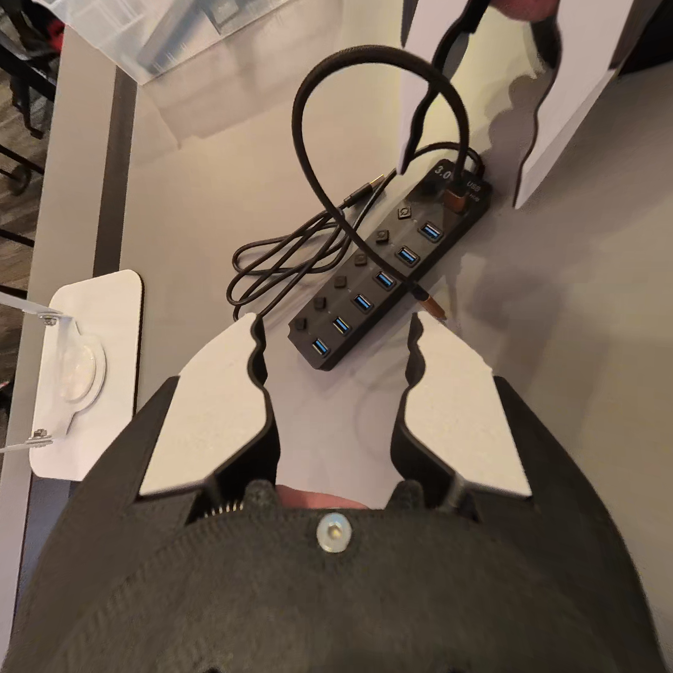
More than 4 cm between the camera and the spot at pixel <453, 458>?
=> Yes
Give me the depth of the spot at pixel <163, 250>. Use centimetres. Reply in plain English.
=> About 31.1 cm from the camera.
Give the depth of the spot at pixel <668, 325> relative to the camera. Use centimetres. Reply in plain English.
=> The depth is 16.0 cm.
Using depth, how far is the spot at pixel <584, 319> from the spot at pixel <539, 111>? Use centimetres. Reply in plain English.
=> The distance is about 11.9 cm.
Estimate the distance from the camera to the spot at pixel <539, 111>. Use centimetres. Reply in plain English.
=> 13.9 cm.
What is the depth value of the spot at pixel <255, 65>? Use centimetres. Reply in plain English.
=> Roughly 30.6 cm from the viewpoint.
